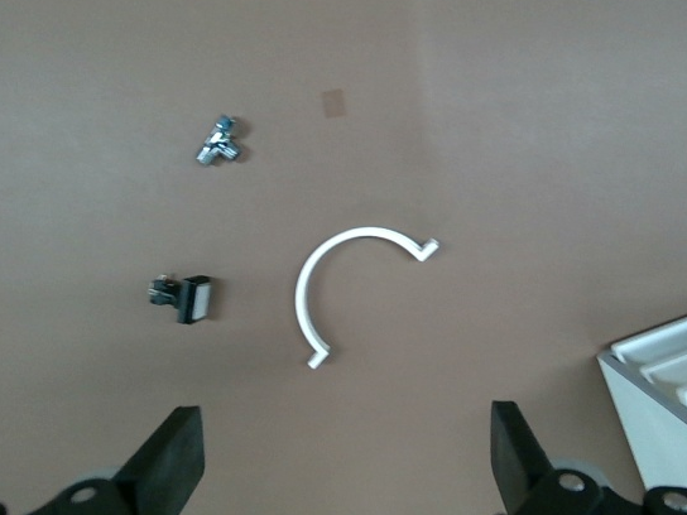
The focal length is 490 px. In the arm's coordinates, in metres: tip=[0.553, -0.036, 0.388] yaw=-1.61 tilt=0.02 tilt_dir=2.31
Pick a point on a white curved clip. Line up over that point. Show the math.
White curved clip: pixel (419, 251)
Going straight down, the gripper lands at: (375, 249)
Error right in the image ≈ 0.049 m
Error up in the image ≈ -0.001 m
Image right, in the arm's axes = (cos(yaw), sin(yaw)) = (cos(-1.61), sin(-1.61)) = (-0.039, -0.999)
Image up, in the arm's axes = (-sin(yaw), cos(yaw)) = (0.999, -0.039)
Move = error right × image right + error up × image up = 0.049 × (-0.039, -0.999) + (-0.001) × (0.999, -0.039) = (-0.003, -0.049) m
Goal = tip + move = (0.553, -0.036) + (-0.003, -0.049) = (0.550, -0.085) m
Length of the move = √((-0.003)² + (-0.049)²) = 0.049 m
Lined up before moving (within 0.02 m)? 0.049 ≥ 0.02, so no
